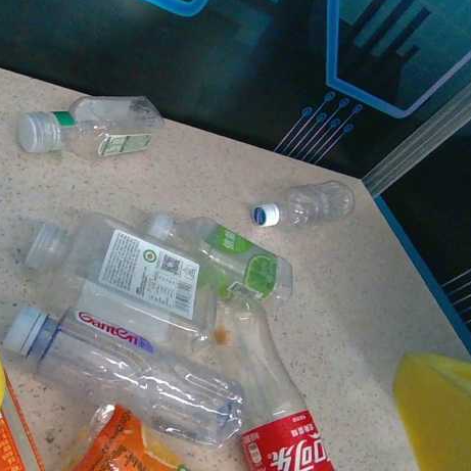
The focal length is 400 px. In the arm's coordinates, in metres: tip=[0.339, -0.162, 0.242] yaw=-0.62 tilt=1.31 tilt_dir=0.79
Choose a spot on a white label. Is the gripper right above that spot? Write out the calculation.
White label: pixel (152, 274)
Where the gripper would land: below the picture
Error right in the picture ≈ 0.056 m
Error up in the picture ≈ 0.171 m
Picture right, in the arm's axes = (cos(yaw), sin(yaw)) = (cos(-0.62), sin(-0.62)) = (0.814, -0.581)
Picture up, in the arm's axes = (-sin(yaw), cos(yaw)) = (0.581, 0.814)
Move = error right × picture right + error up × picture up = 0.056 × (0.814, -0.581) + 0.171 × (0.581, 0.814) = (0.145, 0.107) m
New position = tip + move = (0.339, -0.162) + (0.145, 0.107) = (0.484, -0.055) m
Distance to move = √(0.145² + 0.107²) = 0.180 m
Lined up (within 0.02 m)? 0.180 ≥ 0.02, so no
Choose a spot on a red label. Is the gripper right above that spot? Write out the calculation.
Red label: pixel (287, 453)
Where the gripper would land: below the picture
Error right in the picture ≈ 0.177 m
Error up in the picture ≈ 0.049 m
Picture right, in the arm's axes = (cos(yaw), sin(yaw)) = (cos(-0.62), sin(-0.62)) = (0.814, -0.581)
Picture up, in the arm's axes = (-sin(yaw), cos(yaw)) = (0.581, 0.814)
Move = error right × picture right + error up × picture up = 0.177 × (0.814, -0.581) + 0.049 × (0.581, 0.814) = (0.173, -0.063) m
New position = tip + move = (0.339, -0.162) + (0.173, -0.063) = (0.512, -0.225) m
Distance to move = √(0.173² + (-0.063)²) = 0.184 m
Lined up (within 0.02 m)? 0.184 ≥ 0.02, so no
